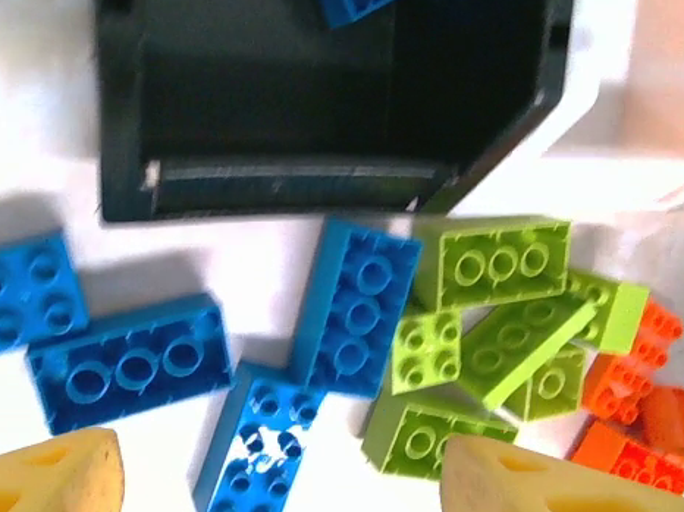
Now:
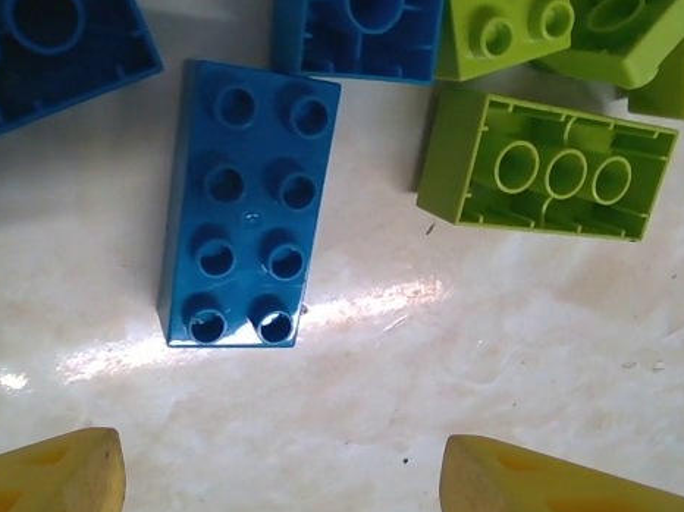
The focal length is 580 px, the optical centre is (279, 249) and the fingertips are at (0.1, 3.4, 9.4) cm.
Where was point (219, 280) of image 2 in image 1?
[239, 494]
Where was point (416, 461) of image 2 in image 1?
out of view
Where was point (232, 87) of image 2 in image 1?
[269, 396]
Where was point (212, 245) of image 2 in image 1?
[240, 475]
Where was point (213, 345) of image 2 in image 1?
out of view
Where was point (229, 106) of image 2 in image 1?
[265, 404]
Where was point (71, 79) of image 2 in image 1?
[186, 388]
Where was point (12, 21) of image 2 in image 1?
[165, 361]
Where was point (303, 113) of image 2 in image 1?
[303, 411]
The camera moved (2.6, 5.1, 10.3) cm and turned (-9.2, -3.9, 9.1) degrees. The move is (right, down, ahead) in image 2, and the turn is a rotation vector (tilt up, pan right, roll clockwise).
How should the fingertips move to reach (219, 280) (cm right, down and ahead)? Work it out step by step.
In image 1: (239, 494)
Lens distortion: small
Without the rotation = (239, 494) rotated by (9.2, 3.9, -9.1) degrees = (310, 391)
Shift in y = 391 - 280 = 111 px
Pixels from centre = 391 - 249 = 142 px
Depth = (focal length × move down - pixels from centre × move ahead) / shift = (580 × 5.1 - 142 × 10.3) / 111 = (2958 - 1462.6) / 111 = 1495.4 / 111 = 13.5 cm
Right of the camera = (x - centre x) × depth / focal length = (219 - 279) × 13.5 / 580 = -1.4 cm
Down from the camera = (y - centre y) × depth / focal length = (280 - 249) × 13.5 / 580 = 0.7 cm
Offset = (right, down, depth) - fingertips = (-1.4, 0.7, 13.5) - (0.1, 3.4, 9.4) = (-1.5, -2.7, 4.1) cm
Is that point where the fingertips would close? no
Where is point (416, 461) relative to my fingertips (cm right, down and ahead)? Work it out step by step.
In image 1: out of view, so can't triangulate
Estimated depth ≈ 19.4 cm
Right of the camera = (x - centre x) × depth / focal length = (416 - 279) × 19.4 / 580 = 4.6 cm
Down from the camera = (y - centre y) × depth / focal length = (461 - 249) × 19.4 / 580 = 7.1 cm
Offset = (right, down, depth) - fingertips = (4.6, 7.1, 19.4) - (0.1, 3.4, 9.4) = (4.5, 3.7, 10.0) cm
Is that point where the fingertips would close? no
